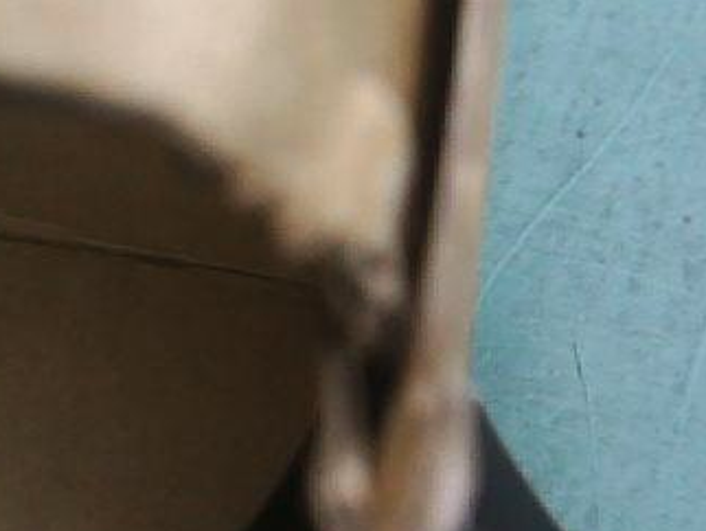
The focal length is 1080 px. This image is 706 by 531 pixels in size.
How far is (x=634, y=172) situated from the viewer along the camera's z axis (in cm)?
24.7

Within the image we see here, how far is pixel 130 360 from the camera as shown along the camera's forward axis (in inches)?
9.00

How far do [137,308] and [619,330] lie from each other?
0.341 feet

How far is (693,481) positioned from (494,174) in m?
0.080

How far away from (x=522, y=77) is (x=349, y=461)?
6.74 inches

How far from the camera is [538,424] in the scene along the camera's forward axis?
233 mm

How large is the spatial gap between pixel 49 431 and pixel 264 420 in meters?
0.044

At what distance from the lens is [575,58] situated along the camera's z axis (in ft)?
0.844

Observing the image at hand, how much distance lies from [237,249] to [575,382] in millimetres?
78

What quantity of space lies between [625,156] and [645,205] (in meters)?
0.013

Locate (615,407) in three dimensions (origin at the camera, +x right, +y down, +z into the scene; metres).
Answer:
(0.056, 0.030, 0.232)

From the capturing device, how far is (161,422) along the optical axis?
0.225 meters

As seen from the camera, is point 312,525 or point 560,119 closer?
point 312,525

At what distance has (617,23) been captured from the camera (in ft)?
0.850

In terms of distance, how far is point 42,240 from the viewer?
0.769 ft

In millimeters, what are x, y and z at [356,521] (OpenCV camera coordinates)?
(0, 21, 93)

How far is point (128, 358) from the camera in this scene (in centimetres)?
22.9

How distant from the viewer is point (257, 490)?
221 millimetres

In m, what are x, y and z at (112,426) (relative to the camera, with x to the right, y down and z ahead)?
(-0.049, 0.033, 0.226)
